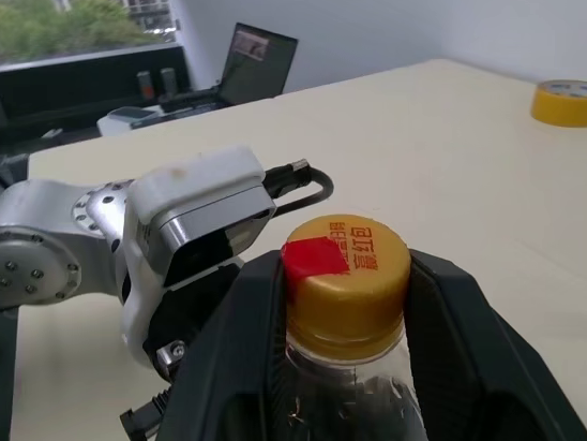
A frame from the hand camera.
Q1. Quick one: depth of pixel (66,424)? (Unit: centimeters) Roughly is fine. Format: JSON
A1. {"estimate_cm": 26}

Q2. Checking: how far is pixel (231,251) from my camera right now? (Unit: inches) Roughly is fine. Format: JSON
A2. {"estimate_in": 7}

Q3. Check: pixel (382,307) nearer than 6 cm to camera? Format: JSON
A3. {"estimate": false}

